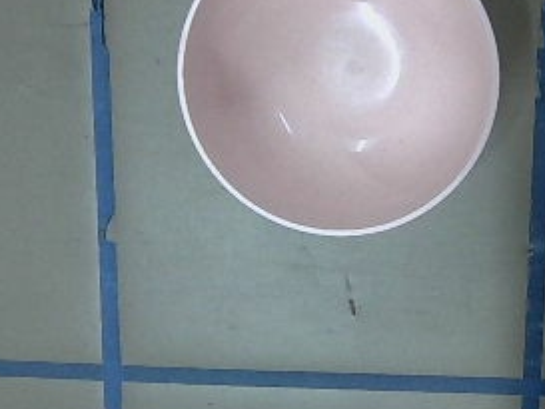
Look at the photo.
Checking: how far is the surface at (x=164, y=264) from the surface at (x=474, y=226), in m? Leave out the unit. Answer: 0.174
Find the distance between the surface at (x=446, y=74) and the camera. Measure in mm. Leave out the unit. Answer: 462
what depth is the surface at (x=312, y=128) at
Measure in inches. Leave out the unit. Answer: 19.4
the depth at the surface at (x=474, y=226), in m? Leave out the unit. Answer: 0.496
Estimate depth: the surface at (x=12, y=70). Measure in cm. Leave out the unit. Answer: 52.5
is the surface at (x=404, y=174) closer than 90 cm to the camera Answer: yes
